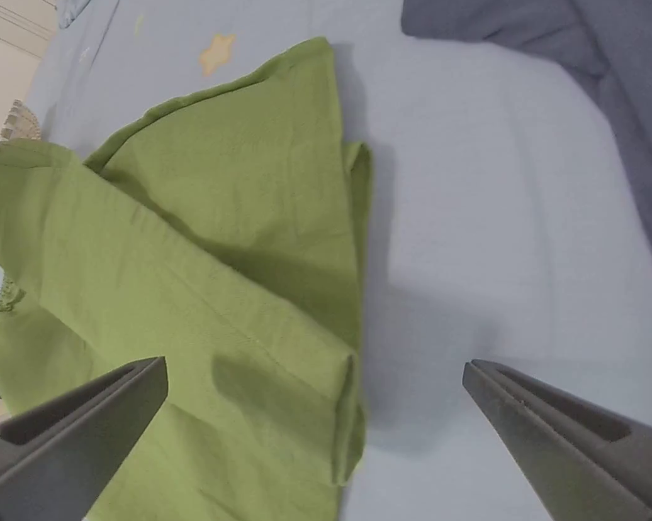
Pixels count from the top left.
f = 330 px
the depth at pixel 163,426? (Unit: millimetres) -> Pixel 163,426 sits about 162 millimetres away.
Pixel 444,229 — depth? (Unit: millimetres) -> Depth: 109 millimetres.
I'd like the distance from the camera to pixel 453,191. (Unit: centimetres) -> It's 10.9 centimetres away.
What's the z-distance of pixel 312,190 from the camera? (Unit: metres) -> 0.120 metres, roughly.
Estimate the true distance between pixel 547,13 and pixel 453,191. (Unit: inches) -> My estimate is 3.0 inches.
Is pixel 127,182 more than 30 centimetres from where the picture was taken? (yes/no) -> No
